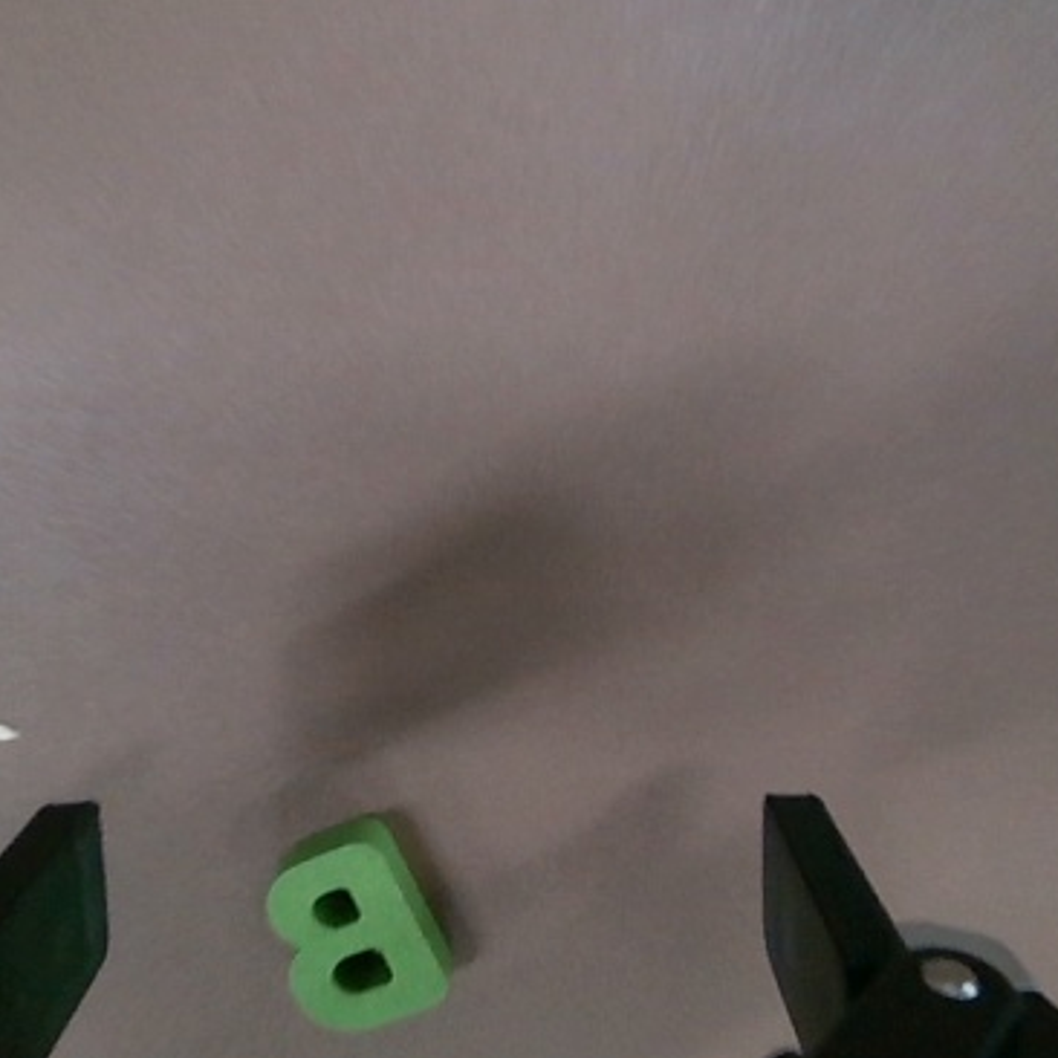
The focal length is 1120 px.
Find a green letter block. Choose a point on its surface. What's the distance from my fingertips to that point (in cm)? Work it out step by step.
Where the fingertips would meet: at (433, 819), depth ≈ 16.4 cm
Green letter block: at (348, 906), depth ≈ 18.3 cm
Ahead = object depth - fingertip depth = 18.3 - 16.4 = 1.9 cm
Right of the fingertips ≈ -1.5 cm
Down from the fingertips ≈ 2.2 cm
Distance = sqrt(ahead^2 + right^2 + down^2) = sqrt(1.9^2 + (-1.5)^2 + 2.2^2) = 3.3 cm
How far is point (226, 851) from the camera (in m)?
0.188
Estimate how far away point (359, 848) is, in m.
0.176
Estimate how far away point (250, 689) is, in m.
0.182
